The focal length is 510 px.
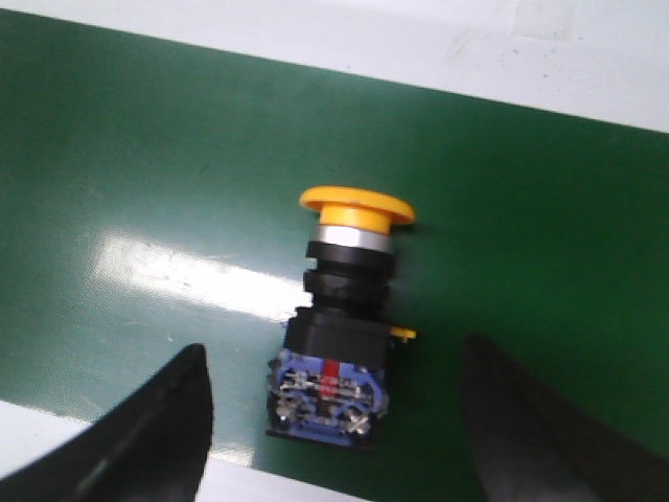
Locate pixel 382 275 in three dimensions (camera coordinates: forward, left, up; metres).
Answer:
(0.164, -0.016, -0.012)

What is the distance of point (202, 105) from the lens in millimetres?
202

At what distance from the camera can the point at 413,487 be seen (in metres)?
0.174

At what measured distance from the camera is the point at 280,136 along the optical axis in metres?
0.198

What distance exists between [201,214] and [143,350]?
2.10 inches

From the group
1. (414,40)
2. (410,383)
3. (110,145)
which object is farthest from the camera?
(414,40)

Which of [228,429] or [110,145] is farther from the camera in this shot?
[110,145]

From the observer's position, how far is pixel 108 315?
0.190 meters

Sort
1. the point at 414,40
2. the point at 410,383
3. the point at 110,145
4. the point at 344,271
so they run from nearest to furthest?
the point at 344,271 → the point at 410,383 → the point at 110,145 → the point at 414,40

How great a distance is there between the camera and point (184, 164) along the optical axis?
0.198 m

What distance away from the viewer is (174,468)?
0.298 feet

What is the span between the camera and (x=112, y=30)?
0.210 meters

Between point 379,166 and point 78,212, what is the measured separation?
4.56 inches

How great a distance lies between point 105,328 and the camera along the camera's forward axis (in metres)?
0.189

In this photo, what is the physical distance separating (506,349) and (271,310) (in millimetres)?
84

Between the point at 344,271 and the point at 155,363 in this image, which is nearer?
the point at 344,271

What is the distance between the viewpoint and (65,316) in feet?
0.626

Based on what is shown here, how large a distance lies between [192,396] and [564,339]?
0.439 feet

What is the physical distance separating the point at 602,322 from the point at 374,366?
8.9 centimetres

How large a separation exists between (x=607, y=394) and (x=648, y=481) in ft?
0.417

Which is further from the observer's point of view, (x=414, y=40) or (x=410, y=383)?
(x=414, y=40)

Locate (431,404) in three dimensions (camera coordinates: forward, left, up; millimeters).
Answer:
(178, -34, -57)

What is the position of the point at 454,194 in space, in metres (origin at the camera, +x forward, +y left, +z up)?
(0.190, -0.045, 0.017)
